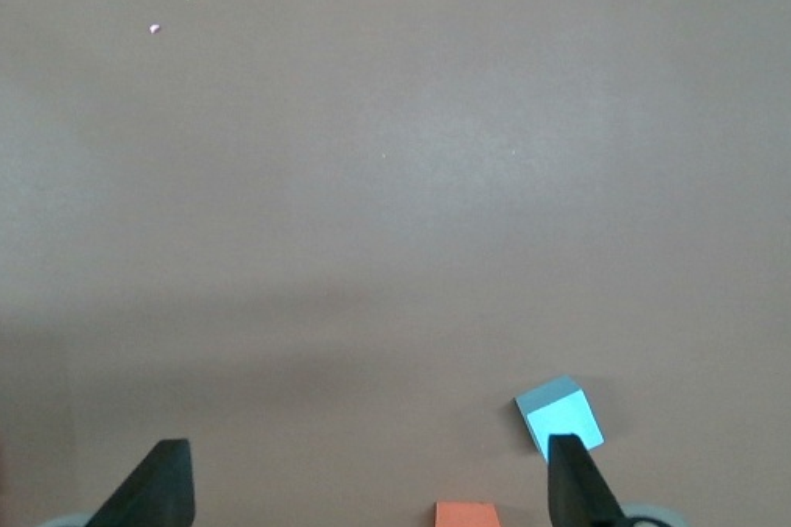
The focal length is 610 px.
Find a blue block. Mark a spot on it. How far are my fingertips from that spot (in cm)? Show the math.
Where the fingertips would meet: at (372, 443), depth ≈ 16.4 cm
Blue block: at (556, 407), depth ≈ 58.9 cm
Forward = object depth − fingertip depth = 58.9 − 16.4 = 42.5 cm
Right of the fingertips ≈ 15.1 cm
Down from the fingertips ≈ 12.0 cm
Straight-line distance = √(forward² + right² + down²) = √(42.5² + 15.1² + 12.0²) = 46.7 cm
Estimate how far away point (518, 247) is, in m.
0.64
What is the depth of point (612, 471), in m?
0.65
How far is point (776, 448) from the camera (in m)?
0.66
